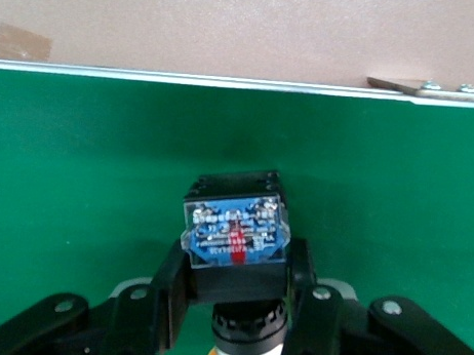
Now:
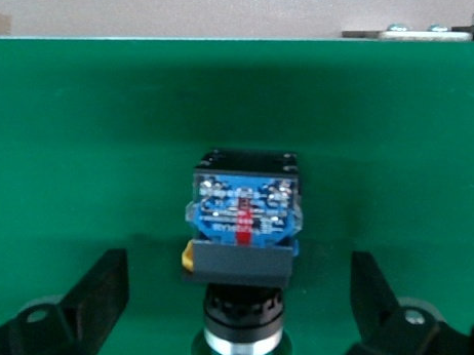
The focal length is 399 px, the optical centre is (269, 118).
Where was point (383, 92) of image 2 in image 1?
[416, 144]
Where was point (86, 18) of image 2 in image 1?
[125, 47]
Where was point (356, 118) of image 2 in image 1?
[390, 166]
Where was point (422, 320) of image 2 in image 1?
on the gripper
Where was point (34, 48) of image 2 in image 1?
[94, 82]
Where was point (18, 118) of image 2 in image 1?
[71, 146]
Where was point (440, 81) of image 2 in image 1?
[469, 137]
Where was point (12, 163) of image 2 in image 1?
[59, 188]
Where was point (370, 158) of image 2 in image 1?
[400, 203]
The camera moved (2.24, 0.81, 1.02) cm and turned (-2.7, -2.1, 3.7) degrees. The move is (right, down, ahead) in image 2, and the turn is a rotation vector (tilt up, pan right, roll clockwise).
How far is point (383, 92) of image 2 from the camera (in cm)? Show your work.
Match in image 1: (416, 144)
Lens distortion: small
Corrected for the turn = (416, 144) rotated by (2.7, 2.1, -3.7) degrees = (433, 115)
Shift in x = 433 − 383 = 50 px
Pixels from centre = 433 − 269 = 164 px
Depth = (focal length × move right − pixels from centre × move ahead) / shift = (399 × 2.24 − 164 × 1.02) / 50 = (893.76 − 167.28) / 50 = 726.48 / 50 = 14.5 cm
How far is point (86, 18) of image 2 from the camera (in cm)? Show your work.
Match in image 1: (125, 47)
Lens distortion: small
Corrected for the turn = (125, 47) rotated by (2.7, 2.1, -3.7) degrees = (135, 37)
Shift in x = 135 − 86 = 49 px
Pixels from centre = 135 − 269 = -134 px
Depth = (focal length × move right − pixels from centre × move ahead) / shift = (399 × 2.24 − (-134) × 1.02) / 49 = (893.76 − (-136.68)) / 49 = 1030.44 / 49 = 21.0 cm
